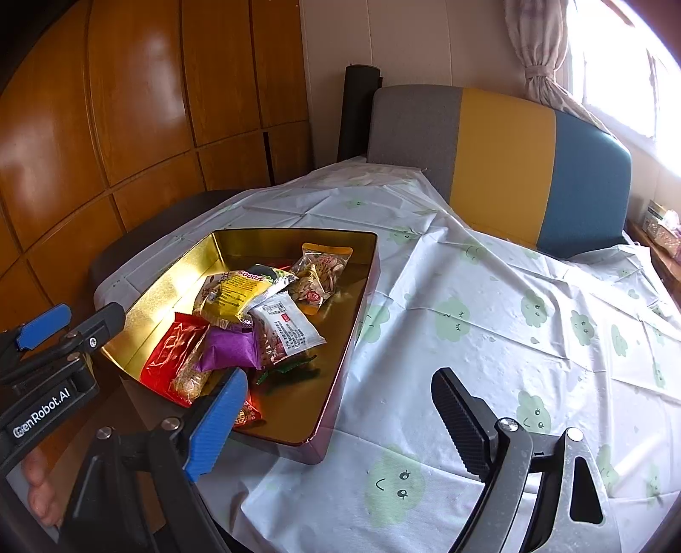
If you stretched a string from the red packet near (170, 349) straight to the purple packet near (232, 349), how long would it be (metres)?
0.109 metres
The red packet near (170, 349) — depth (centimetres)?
25.2 centimetres
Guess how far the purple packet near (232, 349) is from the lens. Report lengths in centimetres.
21.2 centimetres
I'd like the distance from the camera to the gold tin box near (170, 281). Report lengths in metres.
0.325 metres
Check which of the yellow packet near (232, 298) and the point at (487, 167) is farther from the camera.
the point at (487, 167)
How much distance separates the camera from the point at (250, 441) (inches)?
6.6 inches
